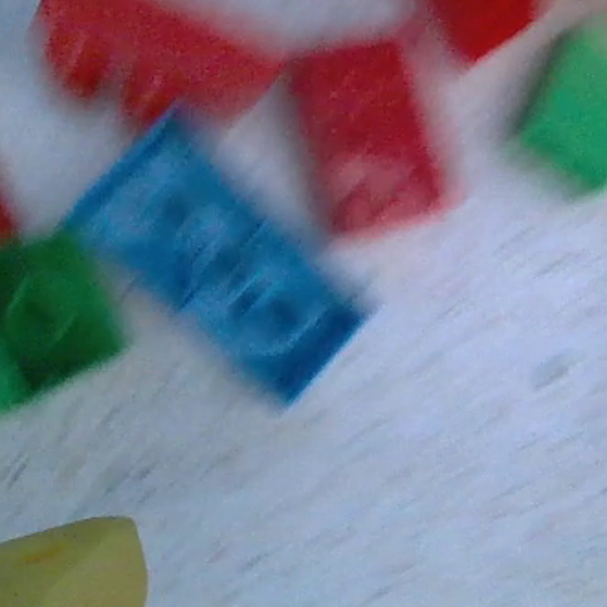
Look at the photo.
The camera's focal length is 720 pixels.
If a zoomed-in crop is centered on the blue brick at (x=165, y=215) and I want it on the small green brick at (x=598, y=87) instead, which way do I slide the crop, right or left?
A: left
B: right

B

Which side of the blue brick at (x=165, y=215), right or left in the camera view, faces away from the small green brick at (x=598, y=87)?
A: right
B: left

B

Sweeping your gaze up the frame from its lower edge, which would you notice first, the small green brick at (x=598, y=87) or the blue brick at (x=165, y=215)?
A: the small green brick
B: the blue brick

B

